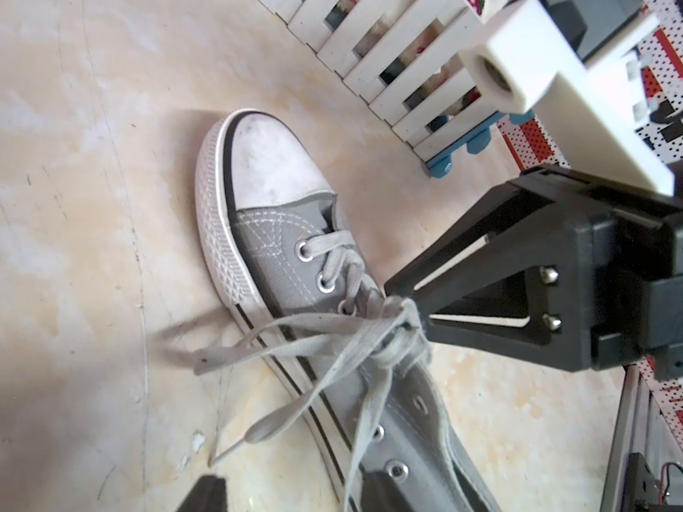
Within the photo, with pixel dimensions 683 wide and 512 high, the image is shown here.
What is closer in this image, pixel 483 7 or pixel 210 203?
pixel 210 203

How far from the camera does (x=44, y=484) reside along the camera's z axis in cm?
10.4

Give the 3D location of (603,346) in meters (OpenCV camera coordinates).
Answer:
(0.106, 0.036, 0.170)

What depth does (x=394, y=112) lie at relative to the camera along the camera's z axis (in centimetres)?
36.2

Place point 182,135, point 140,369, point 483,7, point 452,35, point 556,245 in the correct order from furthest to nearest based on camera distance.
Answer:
1. point 483,7
2. point 452,35
3. point 182,135
4. point 556,245
5. point 140,369

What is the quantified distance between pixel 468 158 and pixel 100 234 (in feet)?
1.42

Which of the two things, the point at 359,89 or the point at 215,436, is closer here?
the point at 215,436

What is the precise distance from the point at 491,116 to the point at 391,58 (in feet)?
0.33

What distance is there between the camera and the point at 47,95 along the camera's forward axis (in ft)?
0.50

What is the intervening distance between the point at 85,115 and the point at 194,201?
2.32 inches

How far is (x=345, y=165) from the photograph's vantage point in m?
0.30

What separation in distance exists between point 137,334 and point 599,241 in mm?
181

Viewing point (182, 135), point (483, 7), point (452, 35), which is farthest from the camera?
point (483, 7)

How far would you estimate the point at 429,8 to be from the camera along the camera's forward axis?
0.30m

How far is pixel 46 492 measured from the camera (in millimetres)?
103

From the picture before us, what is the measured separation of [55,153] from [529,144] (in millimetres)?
672

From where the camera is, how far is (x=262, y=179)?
0.17m

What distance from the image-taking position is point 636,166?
0.549 feet

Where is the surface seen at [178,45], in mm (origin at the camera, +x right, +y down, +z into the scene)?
(-97, -116, 221)

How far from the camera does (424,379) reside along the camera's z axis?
0.16 m

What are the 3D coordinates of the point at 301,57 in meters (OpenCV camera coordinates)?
(-0.034, -0.147, 0.311)

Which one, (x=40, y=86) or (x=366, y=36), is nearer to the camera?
(x=40, y=86)

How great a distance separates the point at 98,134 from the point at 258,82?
0.13 metres
